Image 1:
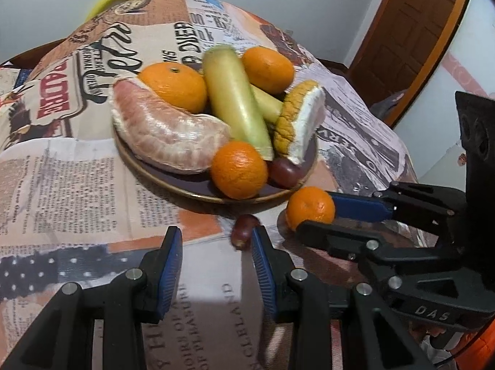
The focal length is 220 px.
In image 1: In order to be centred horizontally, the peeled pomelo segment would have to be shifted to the right.
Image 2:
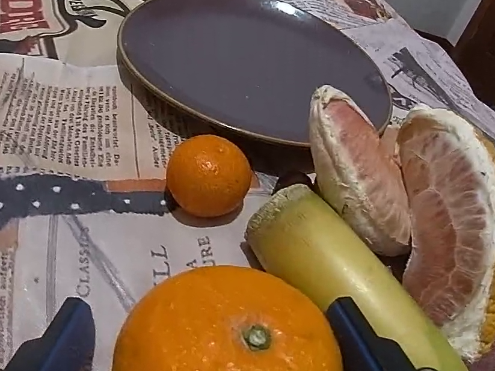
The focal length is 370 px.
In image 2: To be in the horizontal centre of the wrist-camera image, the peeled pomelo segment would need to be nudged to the left.
